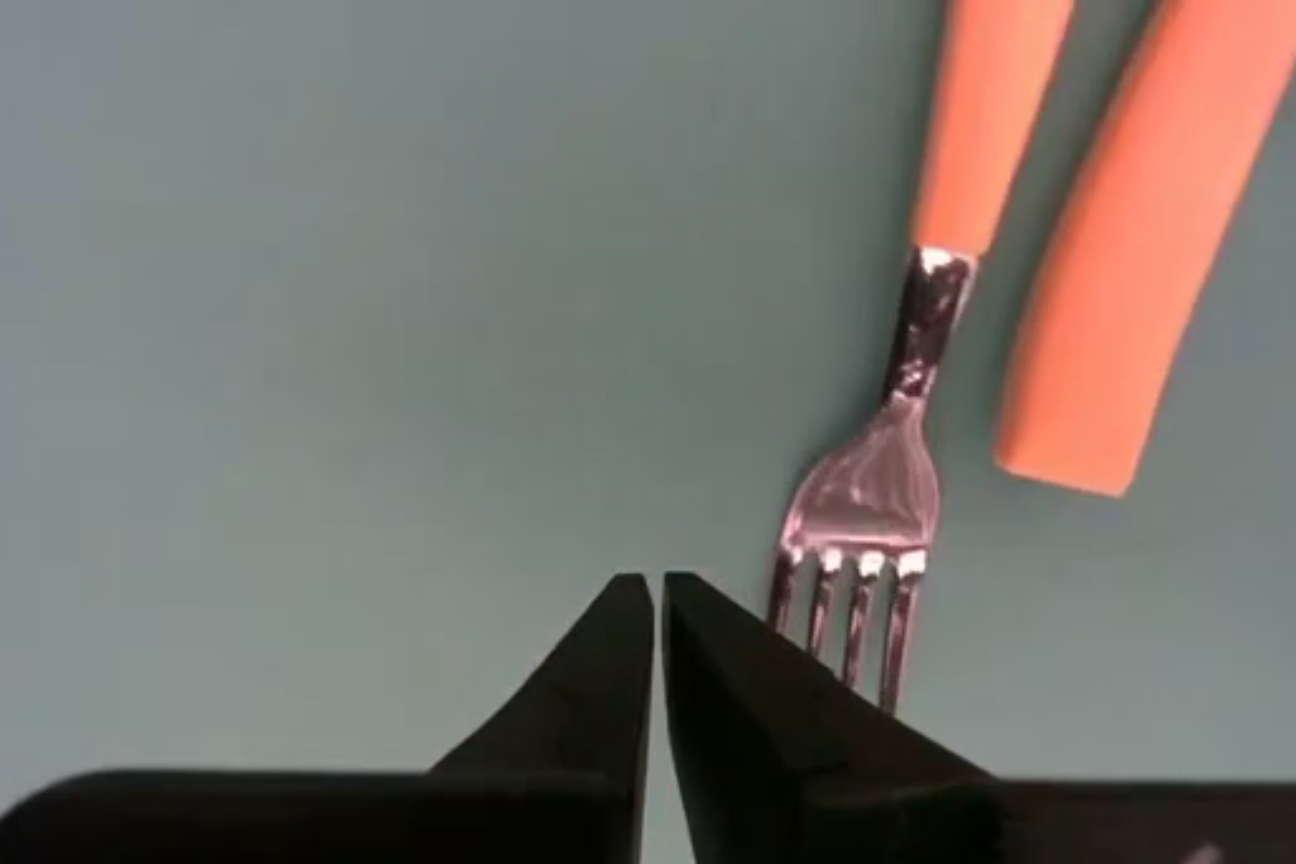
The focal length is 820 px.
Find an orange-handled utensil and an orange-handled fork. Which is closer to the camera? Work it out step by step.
Orange-handled utensil: pixel (1158, 188), depth: about 10.7 cm
Orange-handled fork: pixel (865, 504), depth: about 13.1 cm
Comparison: 10.7 < 13.1
Closer to the camera: orange-handled utensil
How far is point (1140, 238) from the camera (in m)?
0.11
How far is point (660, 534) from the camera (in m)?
0.14
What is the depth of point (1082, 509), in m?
0.13
